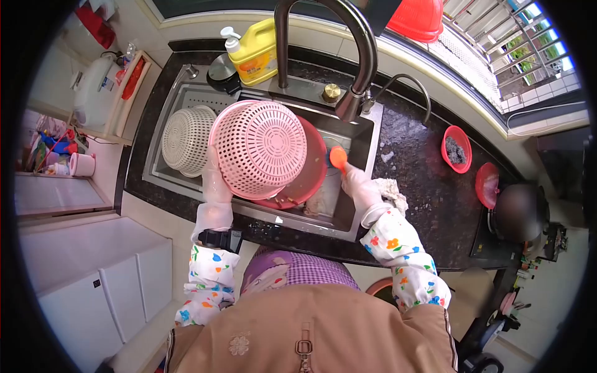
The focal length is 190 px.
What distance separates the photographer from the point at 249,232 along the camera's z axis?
516 millimetres

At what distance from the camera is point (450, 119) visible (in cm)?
54.2

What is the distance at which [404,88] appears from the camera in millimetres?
515

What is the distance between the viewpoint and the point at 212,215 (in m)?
0.354

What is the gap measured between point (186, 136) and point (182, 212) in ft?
0.777

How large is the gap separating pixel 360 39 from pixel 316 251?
1.705 ft

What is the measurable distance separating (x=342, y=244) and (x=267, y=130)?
0.376 meters

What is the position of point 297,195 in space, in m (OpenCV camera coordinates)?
(-0.028, 0.032, 0.631)

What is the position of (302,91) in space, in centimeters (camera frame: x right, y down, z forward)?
(-1.3, -28.5, 52.7)

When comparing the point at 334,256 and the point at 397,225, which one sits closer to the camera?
the point at 397,225

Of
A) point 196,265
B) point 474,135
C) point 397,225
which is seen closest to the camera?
point 196,265

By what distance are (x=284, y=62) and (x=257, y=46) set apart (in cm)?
7.9

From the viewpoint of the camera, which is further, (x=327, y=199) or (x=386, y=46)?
(x=327, y=199)

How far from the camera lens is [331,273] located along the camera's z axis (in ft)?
1.270

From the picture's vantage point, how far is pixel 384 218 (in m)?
0.368

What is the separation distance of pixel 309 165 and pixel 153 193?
0.549 m

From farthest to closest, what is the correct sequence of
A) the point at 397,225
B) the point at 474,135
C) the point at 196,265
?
the point at 474,135 > the point at 397,225 > the point at 196,265

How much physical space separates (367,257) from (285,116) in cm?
46.2

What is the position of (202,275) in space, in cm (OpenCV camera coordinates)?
(-20.7, 17.8, 30.6)

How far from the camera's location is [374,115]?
1.800ft

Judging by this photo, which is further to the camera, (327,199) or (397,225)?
(327,199)

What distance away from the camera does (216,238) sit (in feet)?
1.155

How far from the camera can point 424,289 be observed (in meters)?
0.245
